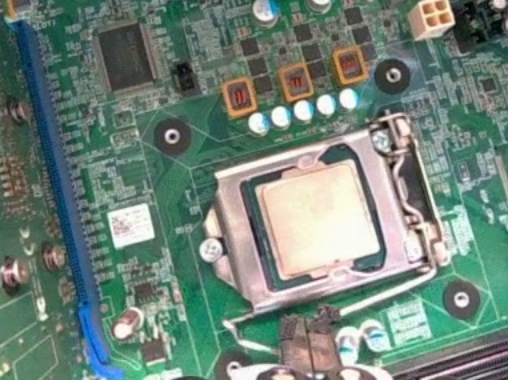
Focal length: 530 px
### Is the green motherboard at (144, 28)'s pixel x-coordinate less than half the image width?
yes

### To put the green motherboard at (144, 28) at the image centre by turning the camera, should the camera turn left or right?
left

